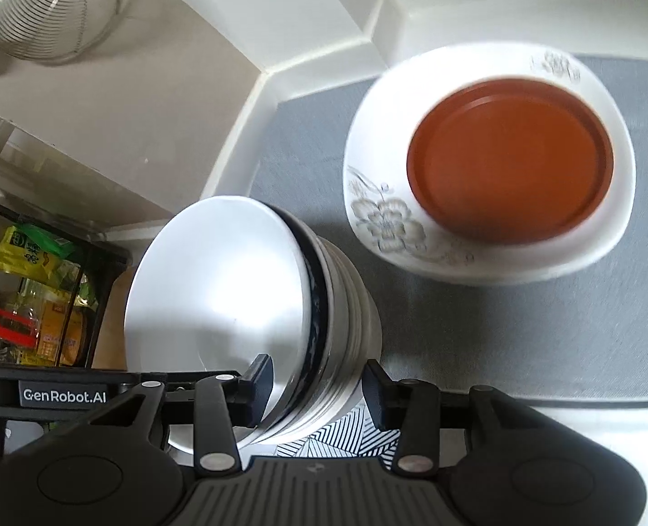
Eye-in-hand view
depth of the brown plate at (508, 162)
=> 0.200 meters
depth of the white plate at (485, 252)
=> 0.182 meters
For this image, determine the depth of the surface at (543, 190).
=> 0.178 meters
Let me know the depth of the surface at (239, 322).
=> 0.172 meters
I want to know how far the brown plate at (508, 162) is from the surface at (239, 322).
=> 0.201 meters
Find the depth of the surface at (557, 516).
=> 0.033 meters
Estimate the true distance between the white plate at (485, 252) and the surface at (422, 407).
=> 0.133 meters
